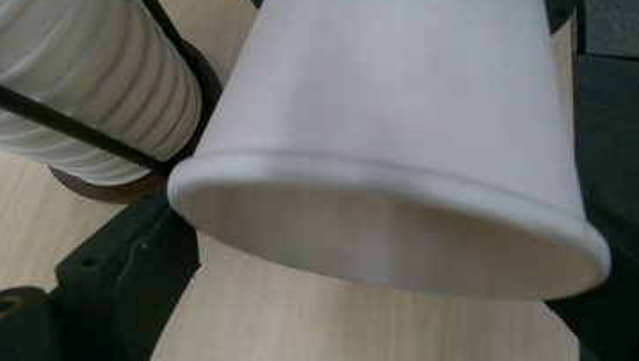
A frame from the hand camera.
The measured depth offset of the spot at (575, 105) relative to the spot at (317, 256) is 186 mm.
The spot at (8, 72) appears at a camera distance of 113 mm.
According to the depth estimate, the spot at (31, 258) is 212 mm from the camera.
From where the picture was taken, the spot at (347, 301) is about 195 mm away.
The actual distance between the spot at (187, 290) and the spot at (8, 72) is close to 129 mm.
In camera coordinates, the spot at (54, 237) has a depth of 215 mm.
